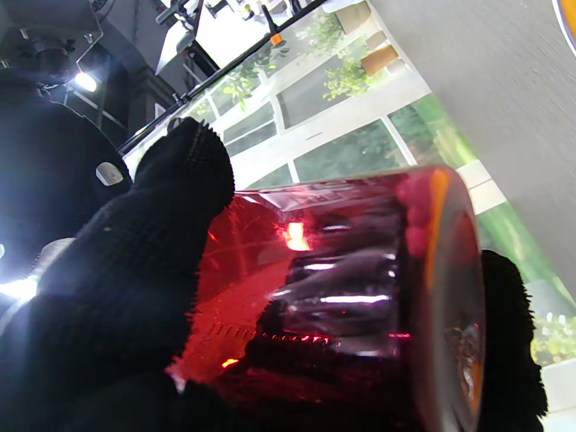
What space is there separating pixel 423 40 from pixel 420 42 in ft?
0.10

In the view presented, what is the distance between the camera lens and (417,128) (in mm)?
600

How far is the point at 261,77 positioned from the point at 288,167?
0.37 metres

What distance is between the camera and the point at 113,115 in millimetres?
3516

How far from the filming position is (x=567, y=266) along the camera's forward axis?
1.149ft

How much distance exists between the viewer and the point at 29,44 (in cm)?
14.3

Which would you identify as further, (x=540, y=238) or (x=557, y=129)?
(x=540, y=238)

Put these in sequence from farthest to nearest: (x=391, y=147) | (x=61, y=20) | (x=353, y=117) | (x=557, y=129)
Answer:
1. (x=353, y=117)
2. (x=391, y=147)
3. (x=557, y=129)
4. (x=61, y=20)

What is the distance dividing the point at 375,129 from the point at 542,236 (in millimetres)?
356

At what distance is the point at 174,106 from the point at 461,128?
93.0cm

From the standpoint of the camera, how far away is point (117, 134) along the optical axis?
3465 millimetres

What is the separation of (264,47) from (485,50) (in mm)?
708

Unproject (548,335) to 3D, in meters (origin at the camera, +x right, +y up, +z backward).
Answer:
(0.314, -0.144, -0.379)

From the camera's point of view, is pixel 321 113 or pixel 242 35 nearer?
pixel 321 113

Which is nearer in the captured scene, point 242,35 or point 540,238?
point 540,238

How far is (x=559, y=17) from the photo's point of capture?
0.572 ft

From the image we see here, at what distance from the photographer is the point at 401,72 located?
2.289ft

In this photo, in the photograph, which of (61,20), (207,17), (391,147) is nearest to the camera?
(61,20)

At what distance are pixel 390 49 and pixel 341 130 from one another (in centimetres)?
23.5

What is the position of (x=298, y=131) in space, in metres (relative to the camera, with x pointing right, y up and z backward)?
(0.025, 0.195, -0.773)

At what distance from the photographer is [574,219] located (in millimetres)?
294

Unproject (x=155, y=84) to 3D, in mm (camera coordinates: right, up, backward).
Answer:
(-1536, 1512, -3893)

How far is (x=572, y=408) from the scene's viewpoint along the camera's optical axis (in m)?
0.34
